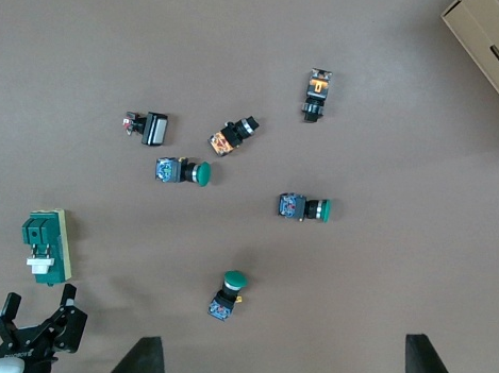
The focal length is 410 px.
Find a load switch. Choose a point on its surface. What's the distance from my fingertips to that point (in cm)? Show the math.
Where the fingertips would meet: pixel (285, 342), depth ≈ 16.4 cm
Load switch: pixel (47, 244), depth ≈ 65.2 cm
Forward = object depth - fingertip depth = 65.2 - 16.4 = 48.8 cm
Right of the fingertips ≈ -41.2 cm
Down from the fingertips ≈ 2.3 cm
Distance = sqrt(forward^2 + right^2 + down^2) = sqrt(48.8^2 + (-41.2)^2 + 2.3^2) = 63.9 cm
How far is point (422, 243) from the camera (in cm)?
66.8
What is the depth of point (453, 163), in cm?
64.5
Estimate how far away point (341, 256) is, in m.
0.677
